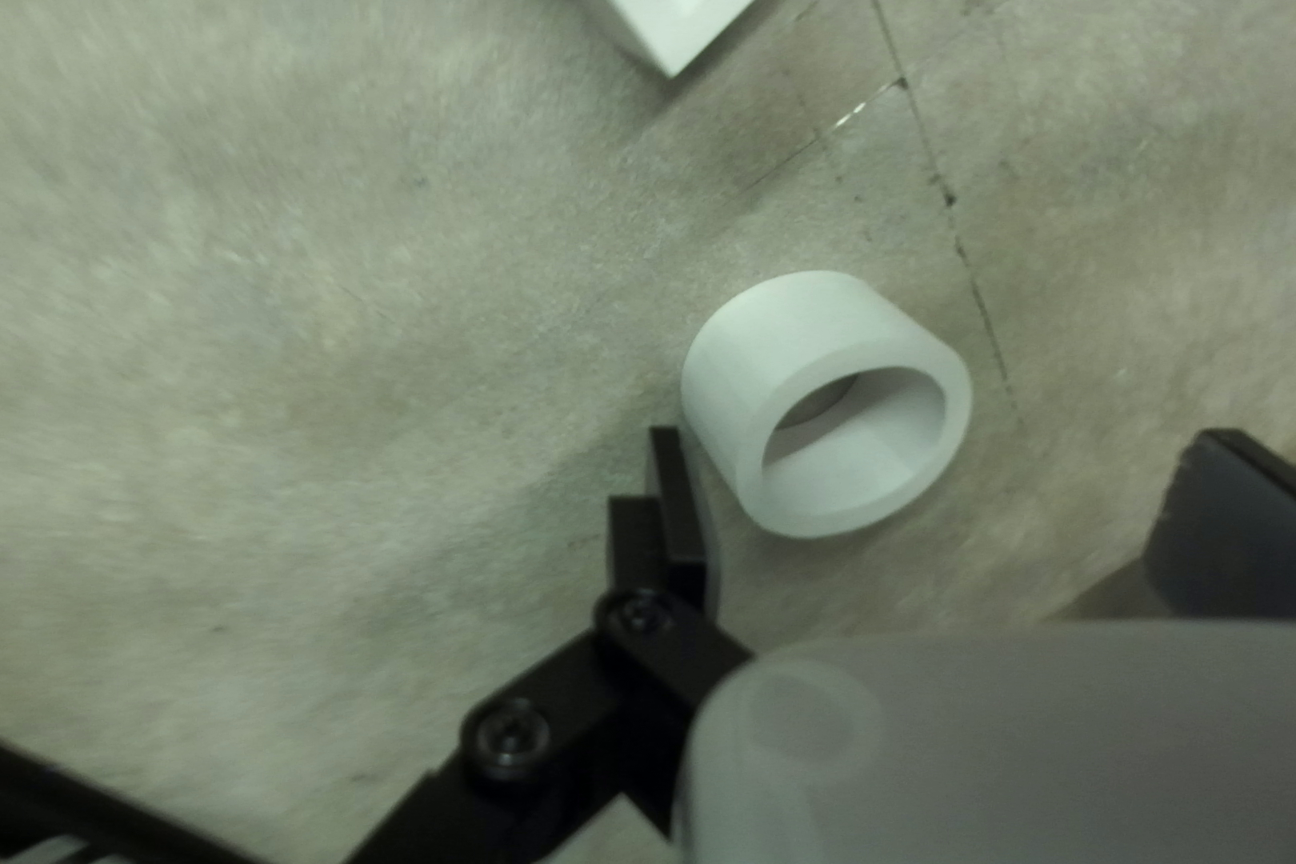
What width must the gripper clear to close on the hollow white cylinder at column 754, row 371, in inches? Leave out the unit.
2.4

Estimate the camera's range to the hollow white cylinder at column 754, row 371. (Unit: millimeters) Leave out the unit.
212

